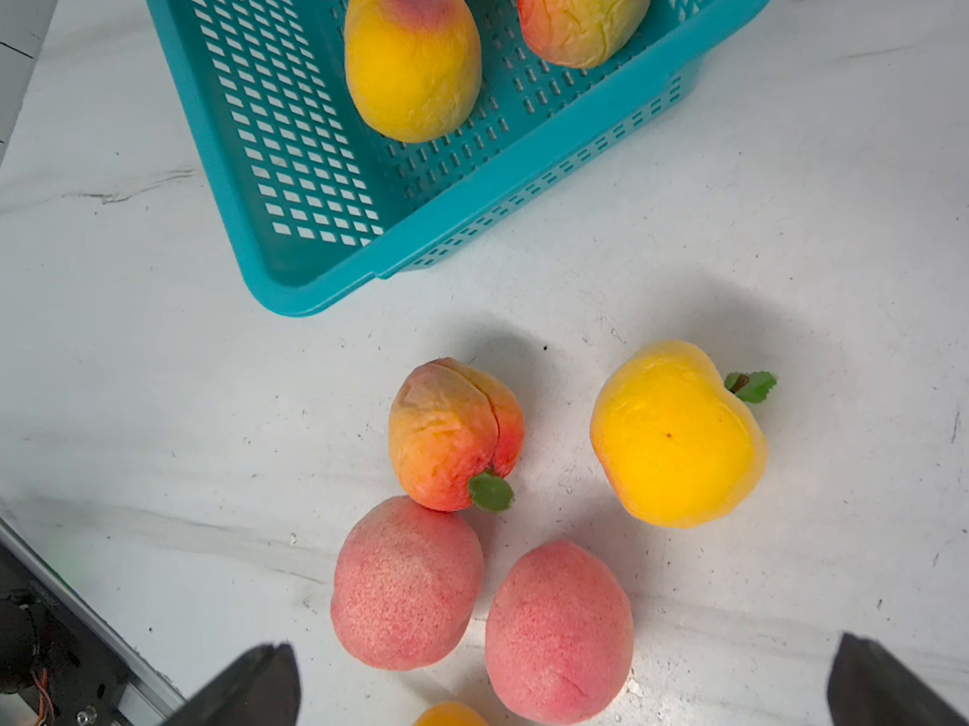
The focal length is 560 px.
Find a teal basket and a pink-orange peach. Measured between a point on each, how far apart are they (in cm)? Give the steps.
Teal basket: pixel (341, 205), depth ≈ 32.3 cm
Pink-orange peach: pixel (559, 634), depth ≈ 24.5 cm
Offset in the image plane ≈ 23.1 cm
Depth offset = 32.3 − 24.5 = 7.8 cm
Straight-line distance = √(offset in the image plane² + depth offset²) = √(23.1² + 7.8²) = 24.4 cm
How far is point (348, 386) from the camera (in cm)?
36.3
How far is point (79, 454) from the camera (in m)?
0.433
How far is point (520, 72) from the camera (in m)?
0.336
